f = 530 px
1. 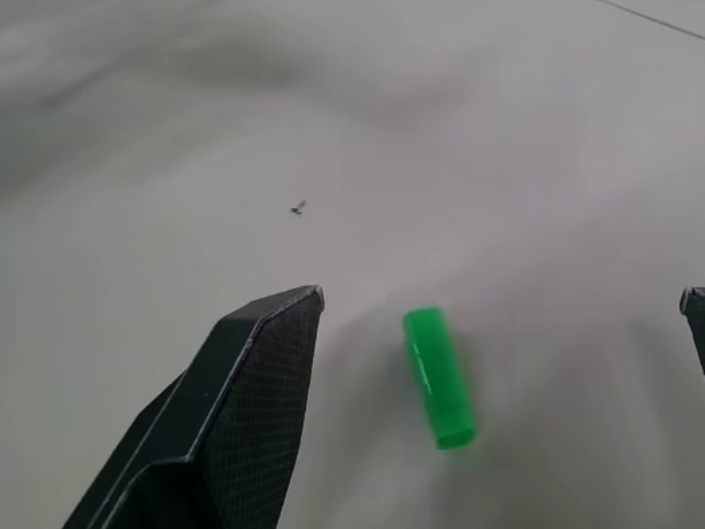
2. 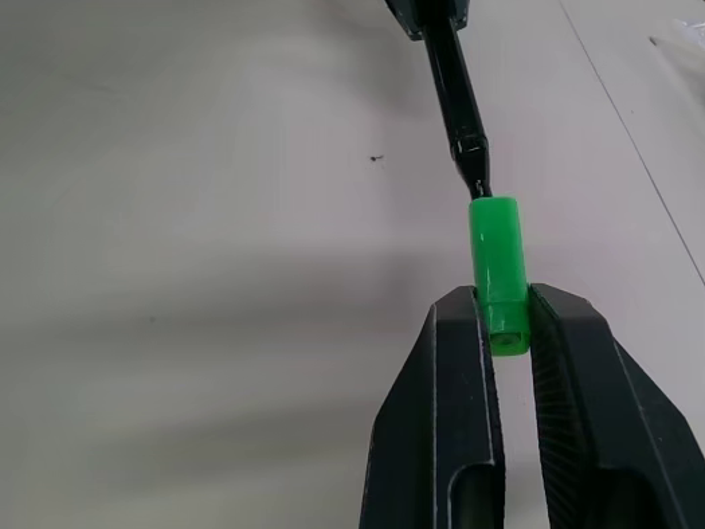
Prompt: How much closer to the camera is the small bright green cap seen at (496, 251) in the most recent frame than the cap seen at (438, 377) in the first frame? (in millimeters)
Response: 20 mm

